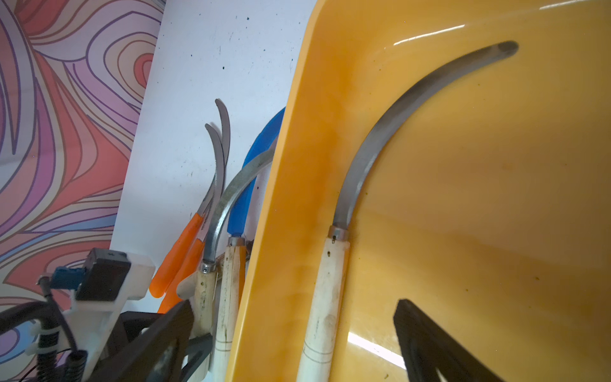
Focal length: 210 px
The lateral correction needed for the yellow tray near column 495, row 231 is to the right.
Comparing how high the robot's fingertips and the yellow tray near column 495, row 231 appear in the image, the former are lower.
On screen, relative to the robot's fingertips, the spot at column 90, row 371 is lower.
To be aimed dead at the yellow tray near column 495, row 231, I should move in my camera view up.
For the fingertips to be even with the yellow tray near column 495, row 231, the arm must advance 4.3 centimetres.
